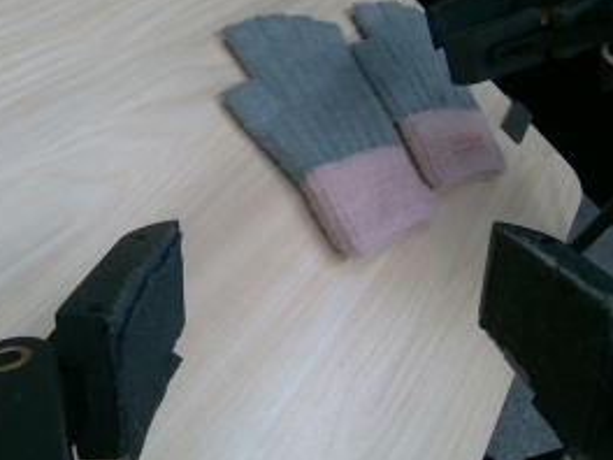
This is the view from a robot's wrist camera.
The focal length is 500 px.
When the point at (x=196, y=256) and the point at (x=442, y=147) are compared by distance to the camera, the closer is the point at (x=196, y=256).
When the point at (x=600, y=10) and the point at (x=56, y=363) are compared by distance to the camera, the closer is the point at (x=56, y=363).
When the point at (x=323, y=91) and the point at (x=307, y=356) are compared by distance to the camera, the closer is the point at (x=307, y=356).
The distance from the point at (x=600, y=10) to the point at (x=56, y=363) is 9 in.
From where the picture was taken, the point at (x=138, y=238) is about 4 in away.
The point at (x=307, y=356) and the point at (x=442, y=147) sit about 7 in from each other.
The distance from the point at (x=196, y=256) to the point at (x=323, y=91) is 5 in.
